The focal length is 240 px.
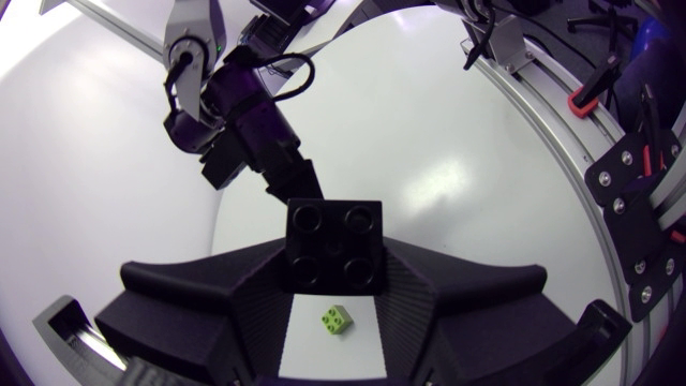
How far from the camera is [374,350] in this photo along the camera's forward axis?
0.241 metres

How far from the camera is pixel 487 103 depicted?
279 mm

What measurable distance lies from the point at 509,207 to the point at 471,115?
143mm

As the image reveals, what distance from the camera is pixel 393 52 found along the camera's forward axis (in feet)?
1.591

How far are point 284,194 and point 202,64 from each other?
0.153 metres

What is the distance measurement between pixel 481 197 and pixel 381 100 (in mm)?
273

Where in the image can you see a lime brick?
(338,320)

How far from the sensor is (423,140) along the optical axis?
13.16 inches

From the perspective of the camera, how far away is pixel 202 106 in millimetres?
232

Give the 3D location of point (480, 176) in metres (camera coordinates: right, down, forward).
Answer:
(0.178, 0.002, 0.251)

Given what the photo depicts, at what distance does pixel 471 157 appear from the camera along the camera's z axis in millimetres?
270

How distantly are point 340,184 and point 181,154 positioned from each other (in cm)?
72.8

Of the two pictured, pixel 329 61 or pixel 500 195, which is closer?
pixel 500 195

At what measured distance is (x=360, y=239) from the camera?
86 millimetres

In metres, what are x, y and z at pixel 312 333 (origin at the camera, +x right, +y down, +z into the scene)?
(-0.029, 0.243, 0.314)

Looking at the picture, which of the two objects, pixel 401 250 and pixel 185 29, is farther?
pixel 185 29

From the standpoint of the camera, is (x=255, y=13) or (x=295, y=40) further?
(x=255, y=13)

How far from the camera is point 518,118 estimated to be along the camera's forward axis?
237 mm
